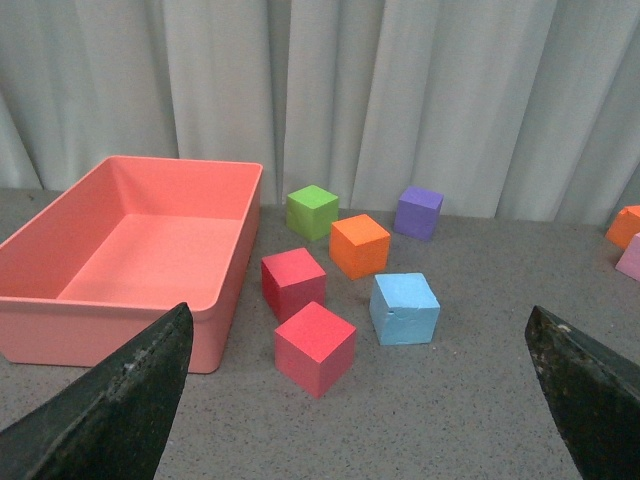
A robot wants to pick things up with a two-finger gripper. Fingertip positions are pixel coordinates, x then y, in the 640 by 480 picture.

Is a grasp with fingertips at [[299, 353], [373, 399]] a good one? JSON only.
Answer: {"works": false, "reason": "finger_hits_object"}

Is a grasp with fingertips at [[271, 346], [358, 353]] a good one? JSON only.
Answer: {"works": true}

